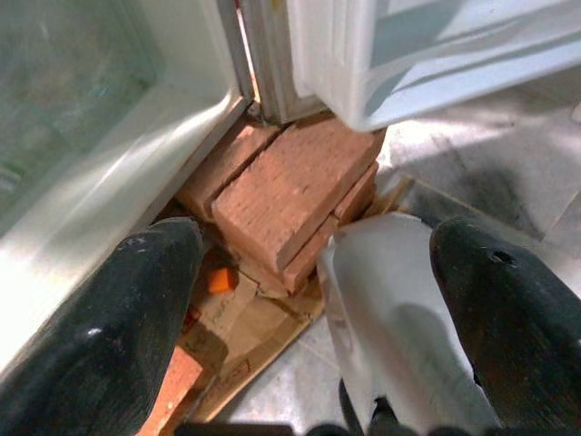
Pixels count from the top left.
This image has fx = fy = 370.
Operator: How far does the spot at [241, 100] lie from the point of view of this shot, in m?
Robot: 0.391
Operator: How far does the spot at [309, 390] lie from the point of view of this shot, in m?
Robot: 0.505
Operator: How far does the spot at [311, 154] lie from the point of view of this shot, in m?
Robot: 0.415
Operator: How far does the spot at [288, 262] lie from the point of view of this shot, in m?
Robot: 0.419
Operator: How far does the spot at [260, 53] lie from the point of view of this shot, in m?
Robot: 0.322
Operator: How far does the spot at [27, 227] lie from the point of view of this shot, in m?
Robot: 0.340
